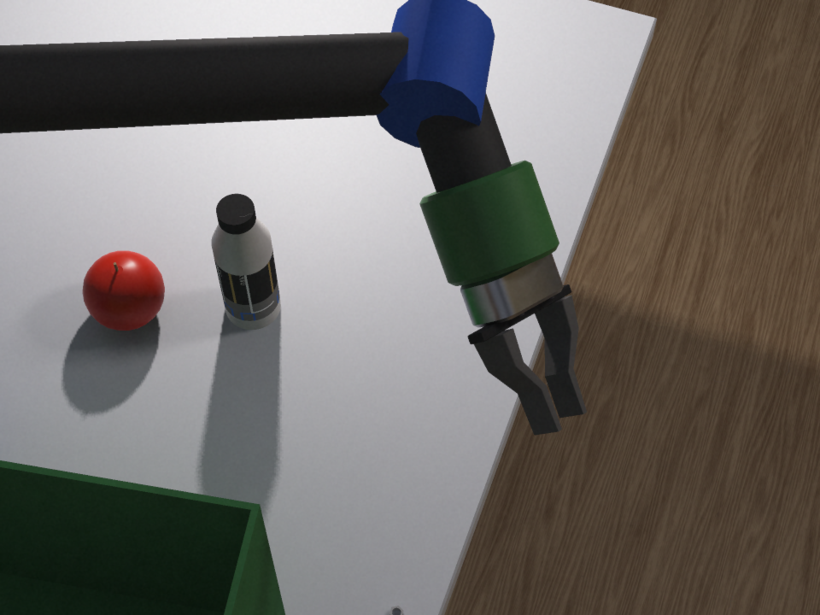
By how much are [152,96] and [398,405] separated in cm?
42.5

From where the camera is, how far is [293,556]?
3.425 feet

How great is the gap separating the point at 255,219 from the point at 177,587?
0.29m

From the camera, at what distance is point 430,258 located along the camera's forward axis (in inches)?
46.85

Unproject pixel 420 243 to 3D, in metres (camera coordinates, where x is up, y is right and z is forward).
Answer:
(0.058, 0.010, 1.198)

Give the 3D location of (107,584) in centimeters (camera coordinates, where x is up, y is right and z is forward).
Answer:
(-20.9, -22.8, 101.0)

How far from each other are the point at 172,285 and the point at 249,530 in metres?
0.40

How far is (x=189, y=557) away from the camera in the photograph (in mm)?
924

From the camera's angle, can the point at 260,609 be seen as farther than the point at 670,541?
No

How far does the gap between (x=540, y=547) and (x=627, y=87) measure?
69.6cm

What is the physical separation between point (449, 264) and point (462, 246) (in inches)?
0.72

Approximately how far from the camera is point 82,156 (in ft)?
4.09

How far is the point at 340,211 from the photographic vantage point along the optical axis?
3.991 feet

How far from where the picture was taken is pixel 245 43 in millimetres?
783

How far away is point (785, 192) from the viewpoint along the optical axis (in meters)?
2.05

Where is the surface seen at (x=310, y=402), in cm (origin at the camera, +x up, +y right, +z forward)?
(-7.9, -8.3, 111.4)

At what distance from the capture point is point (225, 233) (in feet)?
3.45

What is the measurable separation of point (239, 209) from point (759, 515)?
100.8 centimetres

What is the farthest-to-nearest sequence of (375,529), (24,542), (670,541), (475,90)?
(670,541), (375,529), (24,542), (475,90)

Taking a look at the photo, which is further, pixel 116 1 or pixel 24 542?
pixel 116 1

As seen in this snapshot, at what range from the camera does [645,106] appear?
213.8cm

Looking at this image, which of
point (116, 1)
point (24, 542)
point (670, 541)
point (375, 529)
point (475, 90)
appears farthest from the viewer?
point (670, 541)
